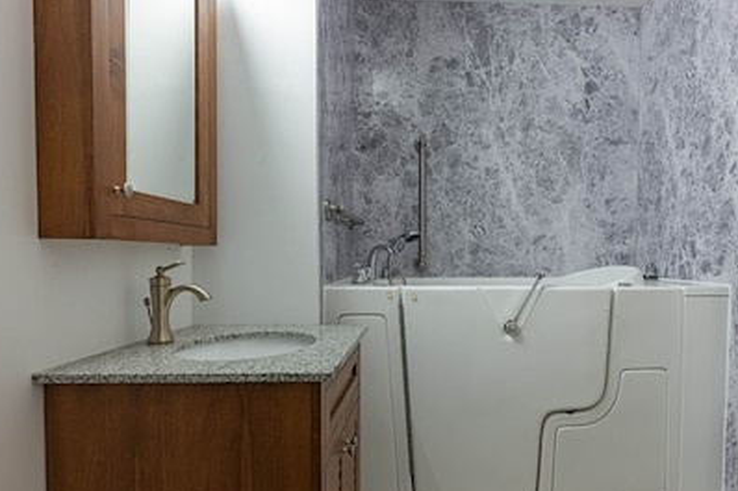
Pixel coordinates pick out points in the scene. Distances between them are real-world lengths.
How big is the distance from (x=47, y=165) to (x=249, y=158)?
790 mm

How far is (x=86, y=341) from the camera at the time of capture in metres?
1.45

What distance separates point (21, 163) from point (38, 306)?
287 mm

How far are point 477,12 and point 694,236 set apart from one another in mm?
1592

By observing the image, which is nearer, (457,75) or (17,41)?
(17,41)

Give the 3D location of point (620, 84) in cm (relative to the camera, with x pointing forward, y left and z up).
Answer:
(295, -132, 85)

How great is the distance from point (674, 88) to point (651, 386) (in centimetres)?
137

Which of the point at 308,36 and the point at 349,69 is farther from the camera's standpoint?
the point at 349,69

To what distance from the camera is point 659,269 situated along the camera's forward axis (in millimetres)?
2622

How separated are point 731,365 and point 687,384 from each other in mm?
168

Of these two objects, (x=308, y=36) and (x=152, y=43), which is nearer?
(x=152, y=43)

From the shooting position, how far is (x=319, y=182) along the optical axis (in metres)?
2.04

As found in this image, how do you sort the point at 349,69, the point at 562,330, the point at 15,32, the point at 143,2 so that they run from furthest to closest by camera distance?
the point at 349,69 > the point at 562,330 > the point at 143,2 > the point at 15,32

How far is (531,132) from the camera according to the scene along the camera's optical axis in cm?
299

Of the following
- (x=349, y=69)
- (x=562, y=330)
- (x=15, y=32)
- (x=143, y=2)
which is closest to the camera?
(x=15, y=32)

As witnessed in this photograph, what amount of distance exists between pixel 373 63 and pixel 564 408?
1.96 metres

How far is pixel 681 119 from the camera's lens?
7.92 ft

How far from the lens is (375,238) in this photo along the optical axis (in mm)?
3032

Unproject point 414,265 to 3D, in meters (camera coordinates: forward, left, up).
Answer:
(3.02, -0.25, -0.11)

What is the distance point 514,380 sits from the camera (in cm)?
201

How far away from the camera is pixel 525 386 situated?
2.01 m

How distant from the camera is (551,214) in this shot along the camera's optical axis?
2982mm

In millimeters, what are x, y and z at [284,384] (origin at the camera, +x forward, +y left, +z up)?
(1218, 169, -288)
